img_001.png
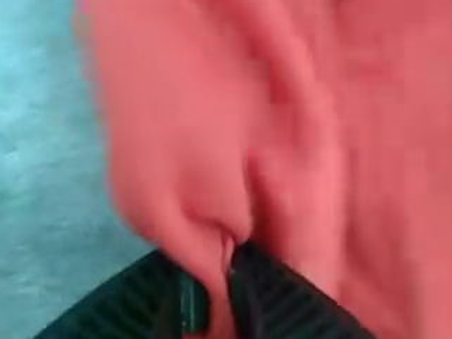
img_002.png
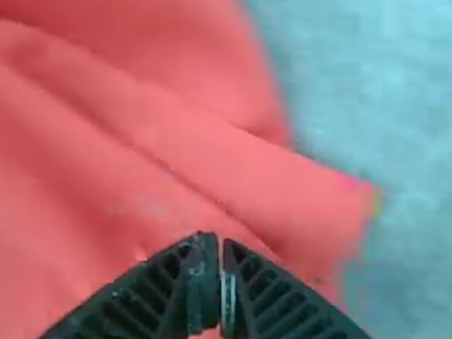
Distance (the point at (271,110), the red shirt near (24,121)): 2.4 inches
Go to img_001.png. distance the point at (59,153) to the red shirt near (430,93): 3.3 inches
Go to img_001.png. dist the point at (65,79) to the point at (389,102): 2.8 inches
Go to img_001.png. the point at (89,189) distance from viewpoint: 6.0 inches
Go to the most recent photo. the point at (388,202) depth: 7.0 inches
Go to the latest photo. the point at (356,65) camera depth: 6.7 inches
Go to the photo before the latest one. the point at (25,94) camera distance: 5.5 inches
